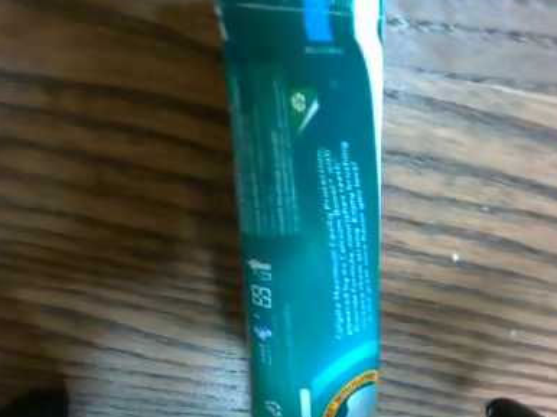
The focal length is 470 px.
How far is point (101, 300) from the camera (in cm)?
8.9
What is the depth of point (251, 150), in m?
0.064
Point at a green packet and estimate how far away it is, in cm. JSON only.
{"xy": [302, 32], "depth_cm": 6.1}
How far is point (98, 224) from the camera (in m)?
0.084
